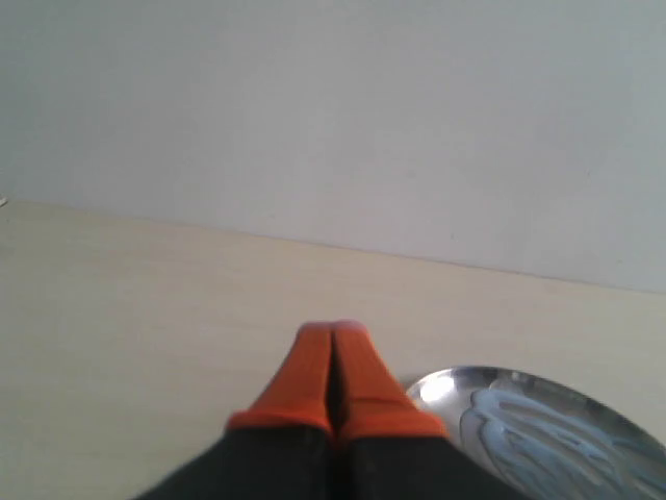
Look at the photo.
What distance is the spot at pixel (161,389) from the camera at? around 41.0 cm
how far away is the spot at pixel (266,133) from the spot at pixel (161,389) around 32.6 cm
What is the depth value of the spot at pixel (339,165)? around 64.2 cm
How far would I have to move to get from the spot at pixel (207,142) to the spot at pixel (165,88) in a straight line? around 7.6 cm
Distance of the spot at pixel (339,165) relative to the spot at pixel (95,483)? around 42.6 cm
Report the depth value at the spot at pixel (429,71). around 59.6 cm
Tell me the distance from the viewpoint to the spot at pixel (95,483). around 32.7 cm
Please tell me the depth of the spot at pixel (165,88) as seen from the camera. around 59.4 cm
